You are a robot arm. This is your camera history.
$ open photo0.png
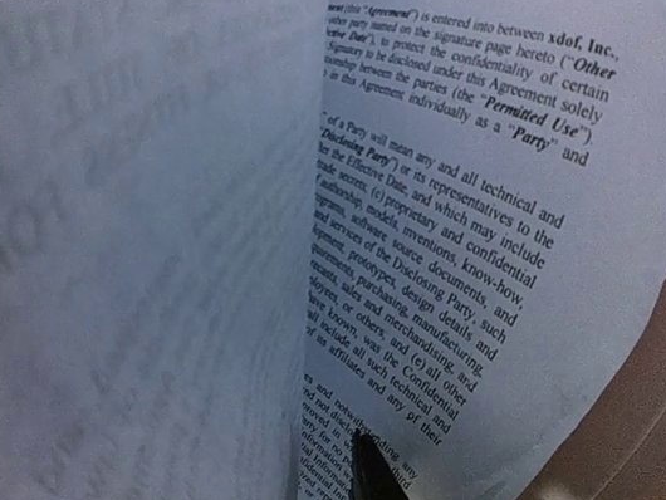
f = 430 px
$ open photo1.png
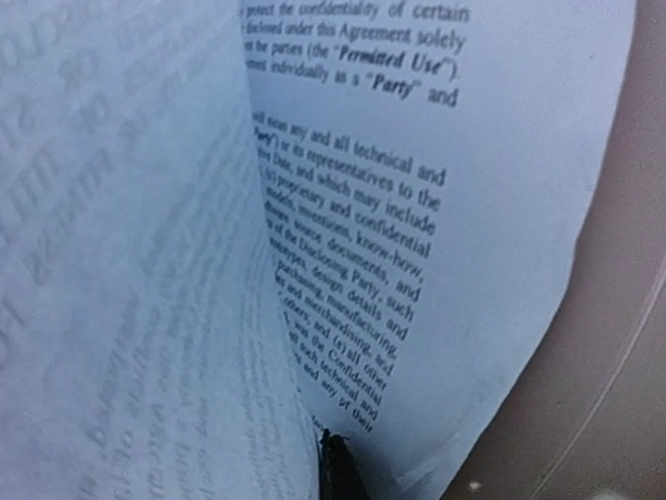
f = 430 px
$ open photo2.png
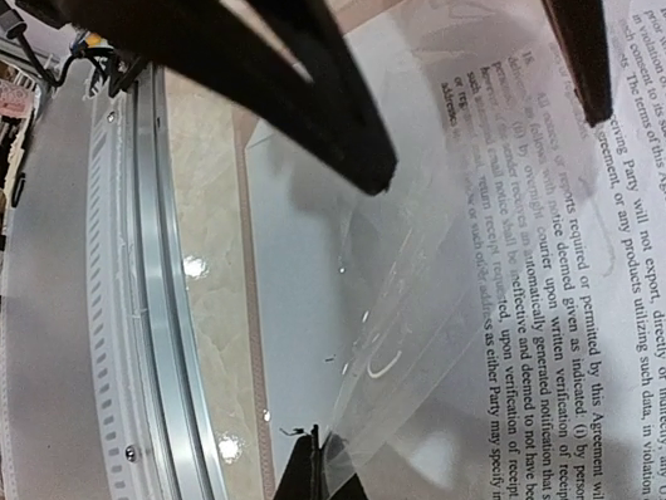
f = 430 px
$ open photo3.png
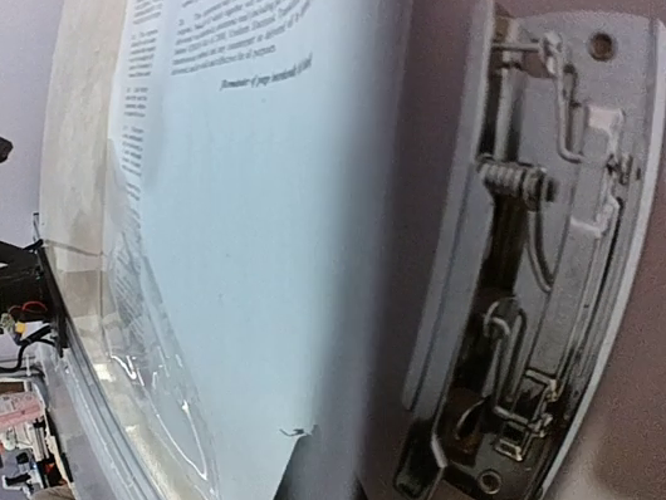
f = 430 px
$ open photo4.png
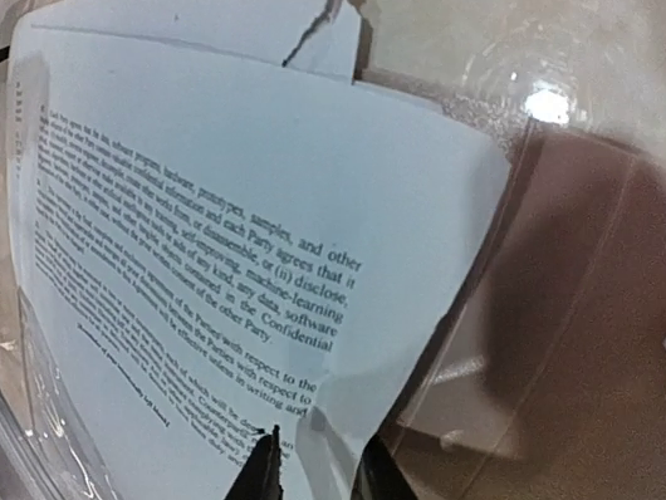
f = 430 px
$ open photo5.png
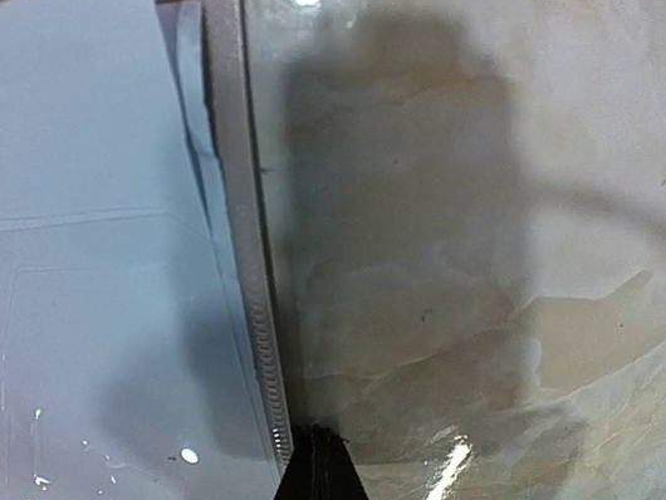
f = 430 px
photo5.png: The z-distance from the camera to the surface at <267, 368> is 8.4 cm.
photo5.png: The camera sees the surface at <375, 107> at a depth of 6.6 cm.
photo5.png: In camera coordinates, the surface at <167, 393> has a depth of 8.7 cm.
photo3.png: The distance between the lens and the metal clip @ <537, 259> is 7.0 cm.
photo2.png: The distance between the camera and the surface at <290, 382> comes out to 16.0 cm.
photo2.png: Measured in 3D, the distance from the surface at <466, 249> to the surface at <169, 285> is 16.9 cm.
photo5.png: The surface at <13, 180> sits 6.9 cm from the camera.
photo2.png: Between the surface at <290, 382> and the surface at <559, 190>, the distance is 11.6 cm.
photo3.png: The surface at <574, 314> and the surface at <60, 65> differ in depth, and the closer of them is the surface at <574, 314>.
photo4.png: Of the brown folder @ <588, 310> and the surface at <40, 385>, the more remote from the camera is the surface at <40, 385>.
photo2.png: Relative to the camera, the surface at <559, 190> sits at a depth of 10.5 cm.
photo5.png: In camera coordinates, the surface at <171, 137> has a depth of 6.6 cm.
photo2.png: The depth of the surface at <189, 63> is 7.0 cm.
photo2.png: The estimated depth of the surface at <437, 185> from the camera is 13.2 cm.
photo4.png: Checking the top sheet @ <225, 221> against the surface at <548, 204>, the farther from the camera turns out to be the top sheet @ <225, 221>.
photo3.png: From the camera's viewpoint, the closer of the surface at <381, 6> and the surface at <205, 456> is the surface at <381, 6>.
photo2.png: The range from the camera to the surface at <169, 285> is 22.7 cm.
